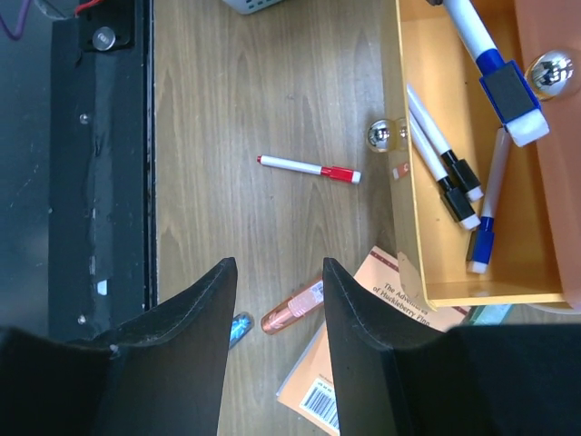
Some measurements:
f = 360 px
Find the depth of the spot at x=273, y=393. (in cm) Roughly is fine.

37

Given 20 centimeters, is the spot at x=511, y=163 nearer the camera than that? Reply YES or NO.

NO

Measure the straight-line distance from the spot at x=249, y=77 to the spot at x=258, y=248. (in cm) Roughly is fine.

20

